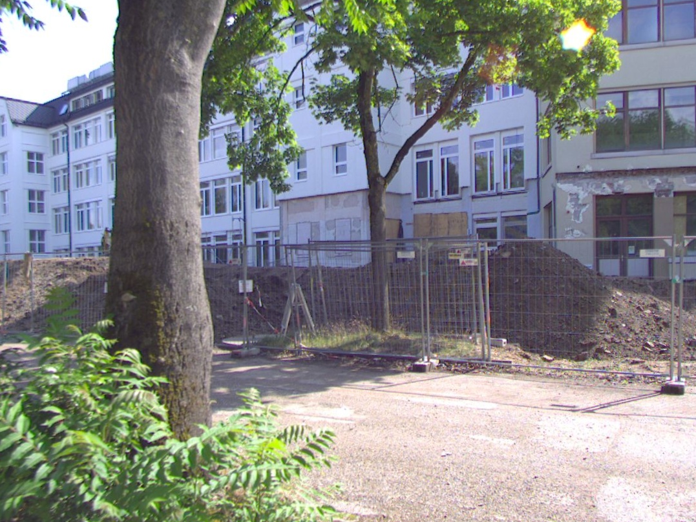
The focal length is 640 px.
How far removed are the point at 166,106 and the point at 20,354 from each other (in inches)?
54.1

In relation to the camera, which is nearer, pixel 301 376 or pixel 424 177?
pixel 301 376

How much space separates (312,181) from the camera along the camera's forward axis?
3817 centimetres

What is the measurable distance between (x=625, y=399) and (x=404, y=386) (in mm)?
2699

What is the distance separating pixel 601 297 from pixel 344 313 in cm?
538

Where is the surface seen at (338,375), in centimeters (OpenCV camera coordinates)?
(-14, 162, 935)

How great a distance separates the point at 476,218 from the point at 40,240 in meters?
48.3

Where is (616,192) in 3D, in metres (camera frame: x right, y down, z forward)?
(10.98, -2.65, 27.11)

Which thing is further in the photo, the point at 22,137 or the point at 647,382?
the point at 22,137

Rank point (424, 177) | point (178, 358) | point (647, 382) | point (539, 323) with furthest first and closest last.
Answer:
point (424, 177) > point (539, 323) > point (178, 358) > point (647, 382)

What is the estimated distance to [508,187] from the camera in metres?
34.5

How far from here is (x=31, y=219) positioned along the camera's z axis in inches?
2557

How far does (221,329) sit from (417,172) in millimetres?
27825

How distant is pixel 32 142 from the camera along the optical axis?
6533cm

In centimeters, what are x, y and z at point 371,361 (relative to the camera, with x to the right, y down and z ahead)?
(38, 159, 1056)

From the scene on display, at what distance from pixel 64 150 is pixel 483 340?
63.2 meters

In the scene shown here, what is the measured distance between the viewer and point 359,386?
27.8 ft

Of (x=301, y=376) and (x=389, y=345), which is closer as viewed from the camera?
(x=301, y=376)

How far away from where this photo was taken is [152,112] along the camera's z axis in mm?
3105

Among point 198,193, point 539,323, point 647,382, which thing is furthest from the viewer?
point 198,193

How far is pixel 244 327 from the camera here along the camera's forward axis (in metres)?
14.2

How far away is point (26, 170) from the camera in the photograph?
6484cm

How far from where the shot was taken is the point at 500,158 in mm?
34738
